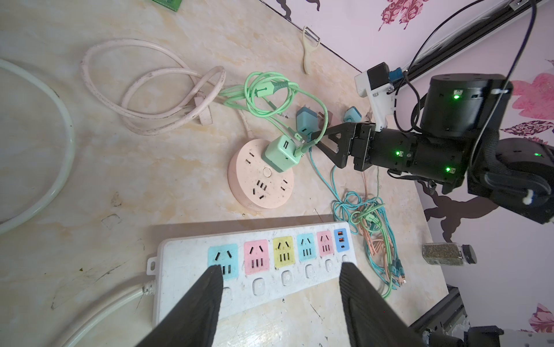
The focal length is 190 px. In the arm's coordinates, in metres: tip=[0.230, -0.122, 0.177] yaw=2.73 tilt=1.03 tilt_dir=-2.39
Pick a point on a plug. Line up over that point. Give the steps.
Plug: at (278, 156)
Where the gripper would land: (195, 269)
Gap right in the image ≈ 0.071 m
Gap up in the image ≈ 0.130 m
Image right, in the arm's axes = (cos(yaw), sin(yaw)) = (cos(2.73), sin(2.73)) = (-0.916, 0.400)
Image up, in the arm's axes = (-sin(yaw), cos(yaw)) = (-0.400, -0.916)
Move = gap right × image right + gap up × image up = 0.071 × (-0.916, 0.400) + 0.130 × (-0.400, -0.916) = (-0.117, -0.091) m
Goal = tip + move = (0.230, -0.122) + (-0.117, -0.091) = (0.113, -0.213) m
Distance to move = √((-0.117)² + (-0.091)²) = 0.148 m
Already lined up (within 0.02 m)? 0.148 ≥ 0.02, so no
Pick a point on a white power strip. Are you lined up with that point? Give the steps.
White power strip: at (272, 262)
Where the gripper would land: (195, 269)
Gap right in the image ≈ 0.086 m
Gap up in the image ≈ 0.007 m
Image right, in the arm's axes = (cos(yaw), sin(yaw)) = (cos(2.73), sin(2.73)) = (-0.916, 0.400)
Image up, in the arm's axes = (-sin(yaw), cos(yaw)) = (-0.400, -0.916)
Move = gap right × image right + gap up × image up = 0.086 × (-0.916, 0.400) + 0.007 × (-0.400, -0.916) = (-0.082, 0.028) m
Goal = tip + move = (0.230, -0.122) + (-0.082, 0.028) = (0.148, -0.094) m
Distance to move = √((-0.082)² + 0.028²) = 0.087 m
Lined up (within 0.02 m)? 0.087 ≥ 0.02, so no
